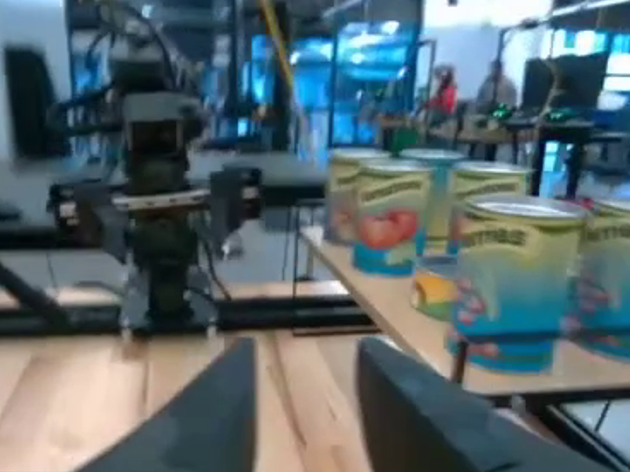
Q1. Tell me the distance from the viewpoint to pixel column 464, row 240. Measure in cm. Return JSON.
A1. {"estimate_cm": 35.1}

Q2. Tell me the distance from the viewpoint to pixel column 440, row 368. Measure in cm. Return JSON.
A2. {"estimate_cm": 34.7}

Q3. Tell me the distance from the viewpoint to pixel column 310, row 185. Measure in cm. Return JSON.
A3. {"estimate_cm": 111.4}

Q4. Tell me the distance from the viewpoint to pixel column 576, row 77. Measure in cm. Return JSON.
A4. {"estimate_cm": 446.6}

